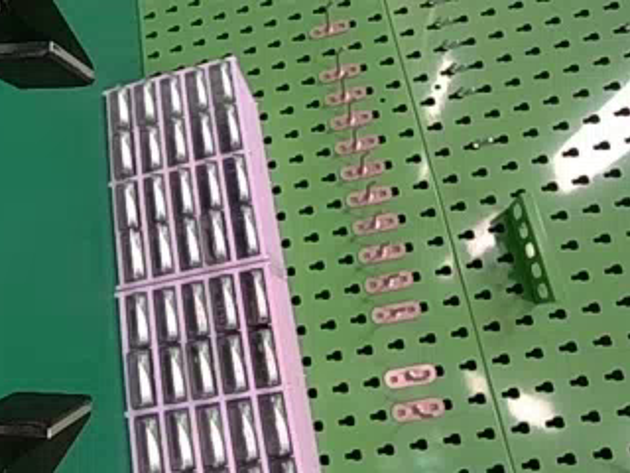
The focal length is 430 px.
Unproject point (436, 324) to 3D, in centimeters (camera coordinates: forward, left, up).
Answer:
(67.6, -18.9, -13.8)

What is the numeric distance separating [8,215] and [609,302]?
2.637ft

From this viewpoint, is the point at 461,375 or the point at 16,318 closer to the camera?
the point at 16,318

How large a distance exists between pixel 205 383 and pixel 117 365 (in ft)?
0.413

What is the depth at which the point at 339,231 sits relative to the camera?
73.3cm

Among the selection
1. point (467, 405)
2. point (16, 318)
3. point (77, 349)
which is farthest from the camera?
point (467, 405)

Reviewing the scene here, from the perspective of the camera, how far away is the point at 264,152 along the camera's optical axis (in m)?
0.775

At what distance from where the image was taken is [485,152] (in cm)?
73.1

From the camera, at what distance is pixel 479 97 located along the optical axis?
75.5cm

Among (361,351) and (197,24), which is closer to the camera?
(361,351)

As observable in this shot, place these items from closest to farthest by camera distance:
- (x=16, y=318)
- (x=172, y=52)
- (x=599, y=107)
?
(x=16, y=318) < (x=599, y=107) < (x=172, y=52)

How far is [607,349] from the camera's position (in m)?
0.639

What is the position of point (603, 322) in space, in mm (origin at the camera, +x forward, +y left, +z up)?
(648, -431, -129)

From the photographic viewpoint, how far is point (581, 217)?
0.688 m

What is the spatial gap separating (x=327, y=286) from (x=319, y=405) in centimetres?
18.7

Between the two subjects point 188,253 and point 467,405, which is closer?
point 188,253

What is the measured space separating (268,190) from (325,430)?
40.2cm

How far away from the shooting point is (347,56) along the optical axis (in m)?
0.804

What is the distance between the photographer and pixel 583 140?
2.348ft

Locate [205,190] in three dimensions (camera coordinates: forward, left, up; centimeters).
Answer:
(61.1, 15.9, 6.7)

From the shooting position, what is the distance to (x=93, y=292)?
539mm

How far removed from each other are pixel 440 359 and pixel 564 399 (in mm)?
181

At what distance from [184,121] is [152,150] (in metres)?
0.065
